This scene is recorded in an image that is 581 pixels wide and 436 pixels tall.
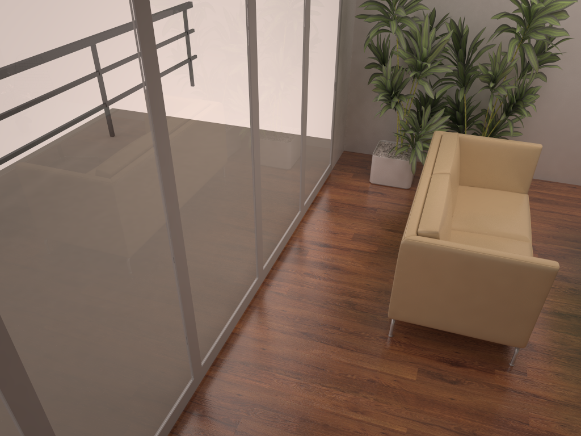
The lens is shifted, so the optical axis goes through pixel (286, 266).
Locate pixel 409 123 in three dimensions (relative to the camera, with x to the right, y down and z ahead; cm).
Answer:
(117, -135, 474)

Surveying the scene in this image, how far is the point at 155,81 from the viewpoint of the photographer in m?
1.97

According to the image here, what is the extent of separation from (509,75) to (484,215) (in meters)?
1.82

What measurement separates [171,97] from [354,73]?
3649mm

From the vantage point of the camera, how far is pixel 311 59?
12.8 ft

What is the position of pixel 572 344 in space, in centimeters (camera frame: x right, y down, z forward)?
(192, 52, 337)

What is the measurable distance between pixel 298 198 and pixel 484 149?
1.60m

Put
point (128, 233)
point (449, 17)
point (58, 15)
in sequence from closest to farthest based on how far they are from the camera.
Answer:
1. point (58, 15)
2. point (128, 233)
3. point (449, 17)

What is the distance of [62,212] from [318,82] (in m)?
3.06

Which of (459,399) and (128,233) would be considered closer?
(128,233)

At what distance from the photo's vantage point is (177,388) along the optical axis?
2.78m

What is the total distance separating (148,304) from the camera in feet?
7.53

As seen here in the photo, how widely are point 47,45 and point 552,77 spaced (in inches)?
185

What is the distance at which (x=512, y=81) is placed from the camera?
4841 mm

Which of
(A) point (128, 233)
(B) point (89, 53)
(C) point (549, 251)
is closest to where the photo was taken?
(B) point (89, 53)

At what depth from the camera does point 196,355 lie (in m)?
2.92

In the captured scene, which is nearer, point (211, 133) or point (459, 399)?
point (211, 133)

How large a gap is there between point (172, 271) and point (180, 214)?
283mm

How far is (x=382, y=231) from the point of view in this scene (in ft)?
14.6

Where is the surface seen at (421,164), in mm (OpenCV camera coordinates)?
(1489, -1126, 5546)

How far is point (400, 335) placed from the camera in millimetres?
3426

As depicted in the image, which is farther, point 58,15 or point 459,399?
point 459,399

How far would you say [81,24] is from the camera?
5.10 feet
